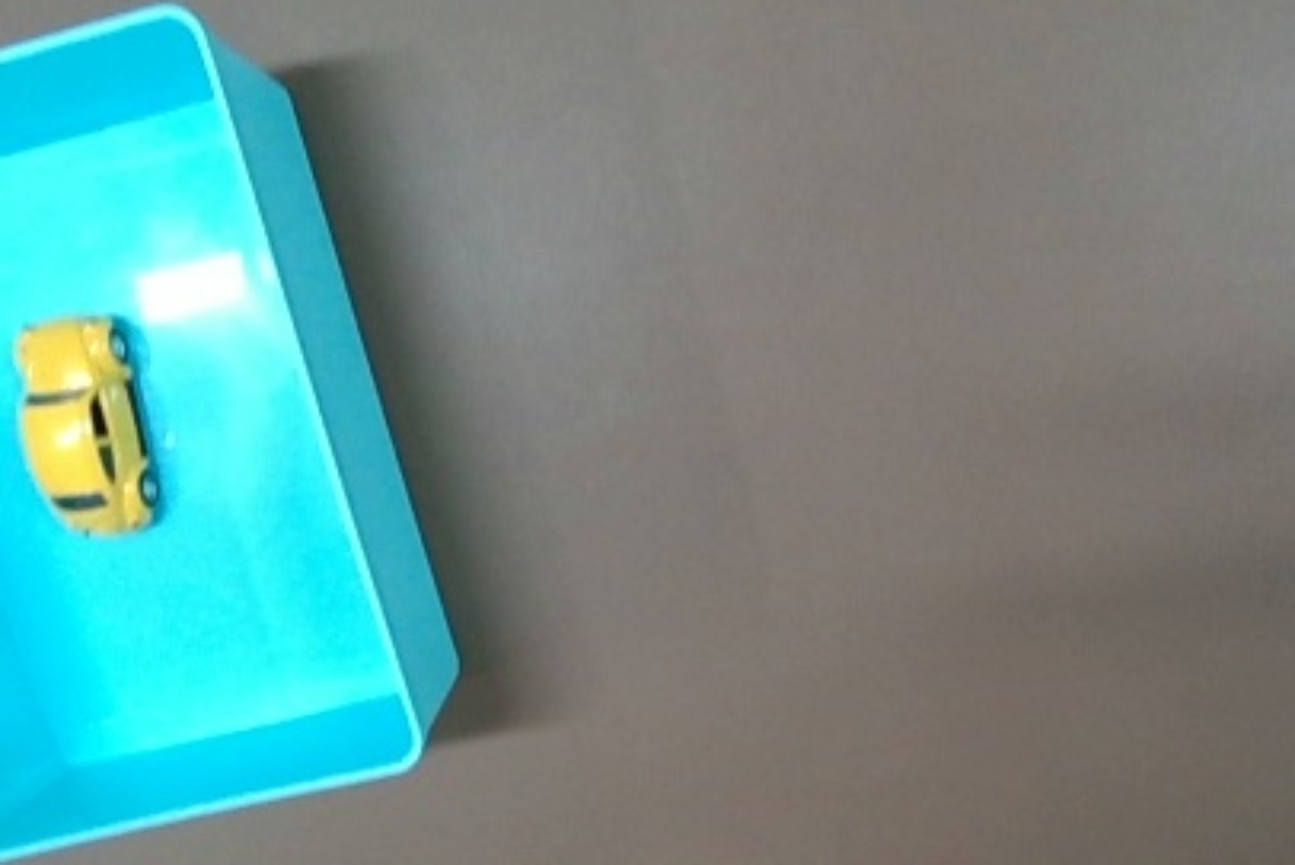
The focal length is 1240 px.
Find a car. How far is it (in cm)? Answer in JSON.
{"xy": [81, 422], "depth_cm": 57.2}
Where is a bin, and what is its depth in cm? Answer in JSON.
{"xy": [358, 429], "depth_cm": 55.9}
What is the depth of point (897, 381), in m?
0.597
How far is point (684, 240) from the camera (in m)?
0.585
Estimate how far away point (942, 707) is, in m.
0.629
